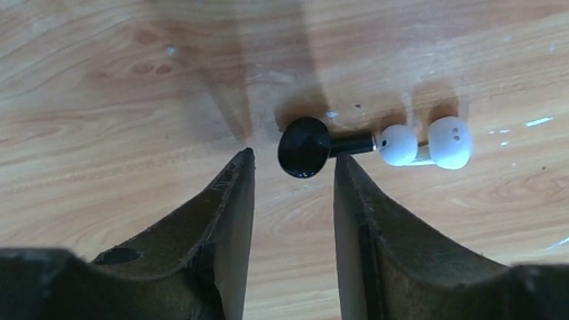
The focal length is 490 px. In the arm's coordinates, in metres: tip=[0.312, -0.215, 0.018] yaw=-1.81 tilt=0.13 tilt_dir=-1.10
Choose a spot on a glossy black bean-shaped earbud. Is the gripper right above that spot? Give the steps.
Glossy black bean-shaped earbud: at (304, 146)
Spot straight below the gripper: (293, 163)
Gap right in the image ≈ 0.003 m
Gap up in the image ≈ 0.008 m
Image right, in the arm's axes = (cos(yaw), sin(yaw)) = (cos(-1.81), sin(-1.81)) = (-0.237, -0.972)
Image up, in the arm's axes = (-sin(yaw), cos(yaw)) = (0.972, -0.237)
Move = gap right × image right + gap up × image up = 0.003 × (-0.237, -0.972) + 0.008 × (0.972, -0.237) = (0.007, -0.005) m
Goal = tip + move = (0.312, -0.215) + (0.007, -0.005) = (0.319, -0.220) m
Distance to move = √(0.007² + (-0.005)²) = 0.009 m
Lined up (within 0.02 m)? 0.009 < 0.02, so yes
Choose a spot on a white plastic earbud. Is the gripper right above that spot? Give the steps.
White plastic earbud: at (452, 144)
Spot straight below the gripper: (293, 163)
Gap right in the image ≈ 0.046 m
Gap up in the image ≈ 0.009 m
Image right, in the arm's axes = (cos(yaw), sin(yaw)) = (cos(-1.81), sin(-1.81)) = (-0.237, -0.972)
Image up, in the arm's axes = (-sin(yaw), cos(yaw)) = (0.972, -0.237)
Move = gap right × image right + gap up × image up = 0.046 × (-0.237, -0.972) + 0.009 × (0.972, -0.237) = (-0.002, -0.047) m
Goal = tip + move = (0.312, -0.215) + (-0.002, -0.047) = (0.310, -0.262) m
Distance to move = √((-0.002)² + (-0.047)²) = 0.047 m
Lined up (within 0.02 m)? 0.047 ≥ 0.02, so no
